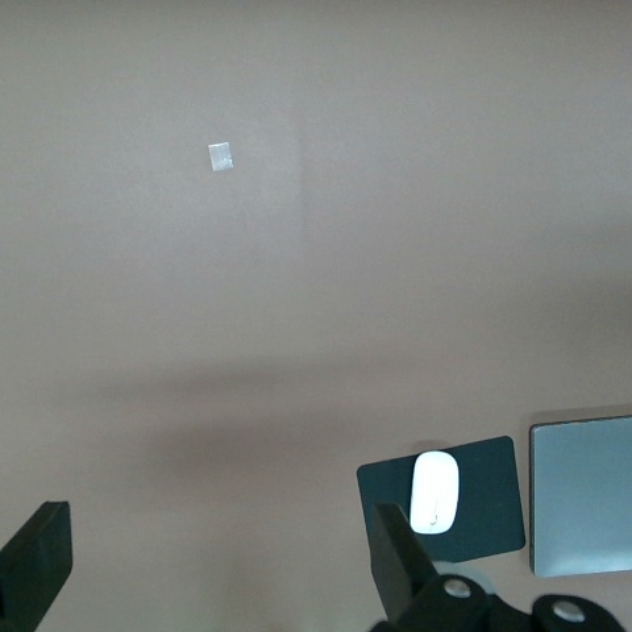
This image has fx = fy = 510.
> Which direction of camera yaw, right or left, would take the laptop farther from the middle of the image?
left
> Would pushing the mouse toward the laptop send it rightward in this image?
yes
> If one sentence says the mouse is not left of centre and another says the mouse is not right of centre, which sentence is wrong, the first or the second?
the second
